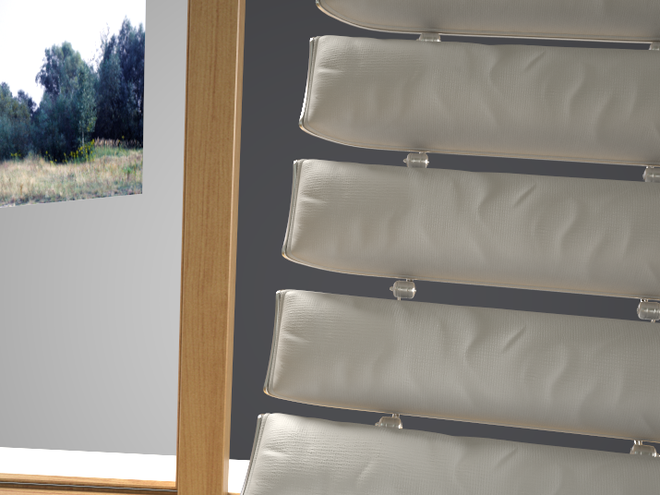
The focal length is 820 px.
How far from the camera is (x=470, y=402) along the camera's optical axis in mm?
868

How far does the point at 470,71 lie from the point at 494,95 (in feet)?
0.13

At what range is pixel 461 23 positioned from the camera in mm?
1016

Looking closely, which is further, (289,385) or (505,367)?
(289,385)

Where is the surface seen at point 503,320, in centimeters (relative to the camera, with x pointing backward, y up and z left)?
(-88, -8, -19)

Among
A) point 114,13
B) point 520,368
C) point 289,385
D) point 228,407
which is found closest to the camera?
point 520,368

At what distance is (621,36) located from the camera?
991 millimetres

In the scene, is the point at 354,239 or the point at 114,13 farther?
the point at 114,13

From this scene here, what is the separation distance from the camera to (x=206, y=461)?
4.76ft

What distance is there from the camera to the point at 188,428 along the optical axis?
1444 mm

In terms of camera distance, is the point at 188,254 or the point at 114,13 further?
the point at 114,13

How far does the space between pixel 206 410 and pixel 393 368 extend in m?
0.66

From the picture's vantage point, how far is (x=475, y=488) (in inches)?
31.5

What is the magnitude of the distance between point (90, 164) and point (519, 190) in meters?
25.6

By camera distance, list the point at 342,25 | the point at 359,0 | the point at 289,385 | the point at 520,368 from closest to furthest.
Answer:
the point at 520,368 < the point at 289,385 < the point at 359,0 < the point at 342,25

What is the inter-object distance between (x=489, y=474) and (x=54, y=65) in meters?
24.2

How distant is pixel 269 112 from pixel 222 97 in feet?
0.26

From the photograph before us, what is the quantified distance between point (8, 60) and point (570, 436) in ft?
72.9

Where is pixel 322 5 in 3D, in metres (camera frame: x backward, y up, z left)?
(-1.03, 0.30, 0.01)

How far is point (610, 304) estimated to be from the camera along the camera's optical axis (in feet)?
4.64

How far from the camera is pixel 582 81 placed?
908mm

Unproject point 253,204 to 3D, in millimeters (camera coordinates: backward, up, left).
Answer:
(-1410, 73, 131)

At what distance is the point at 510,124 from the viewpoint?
0.93 metres
